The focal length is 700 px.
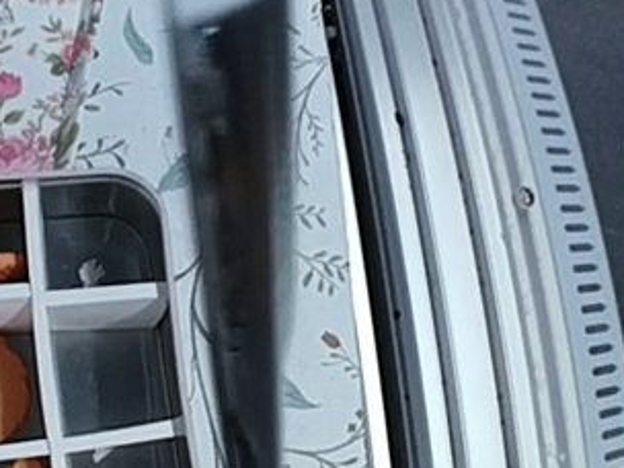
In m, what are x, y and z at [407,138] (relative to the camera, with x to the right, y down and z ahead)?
(0.048, -0.047, 0.343)

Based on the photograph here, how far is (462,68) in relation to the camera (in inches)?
14.51

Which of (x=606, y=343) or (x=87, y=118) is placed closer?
(x=87, y=118)

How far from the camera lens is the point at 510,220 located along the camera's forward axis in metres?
0.35

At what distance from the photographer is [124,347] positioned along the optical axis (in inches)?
10.24

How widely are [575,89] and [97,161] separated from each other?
0.907 feet

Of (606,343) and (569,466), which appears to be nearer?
(569,466)

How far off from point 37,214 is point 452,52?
243 millimetres

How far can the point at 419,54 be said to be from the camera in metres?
0.36

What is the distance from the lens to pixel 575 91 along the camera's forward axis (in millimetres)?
392

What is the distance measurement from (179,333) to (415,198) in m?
0.15

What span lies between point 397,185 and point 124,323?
0.481 feet

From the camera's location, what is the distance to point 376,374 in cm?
31.0

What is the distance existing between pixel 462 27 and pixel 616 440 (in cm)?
23.7

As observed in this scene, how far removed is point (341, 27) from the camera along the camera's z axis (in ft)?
1.17

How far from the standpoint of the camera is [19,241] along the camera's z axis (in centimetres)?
24.5

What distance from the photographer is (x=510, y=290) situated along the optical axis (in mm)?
335

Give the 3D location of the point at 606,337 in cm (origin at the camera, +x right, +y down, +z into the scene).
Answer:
(15.6, 5.5, 34.7)

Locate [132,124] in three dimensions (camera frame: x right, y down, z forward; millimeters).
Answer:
(-78, -48, 295)

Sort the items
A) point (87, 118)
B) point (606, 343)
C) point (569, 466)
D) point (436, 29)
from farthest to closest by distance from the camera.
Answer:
point (436, 29)
point (606, 343)
point (569, 466)
point (87, 118)

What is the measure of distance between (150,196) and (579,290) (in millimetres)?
231

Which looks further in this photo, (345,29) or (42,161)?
(345,29)

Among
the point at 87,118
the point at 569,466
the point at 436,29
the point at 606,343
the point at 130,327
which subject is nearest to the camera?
the point at 130,327
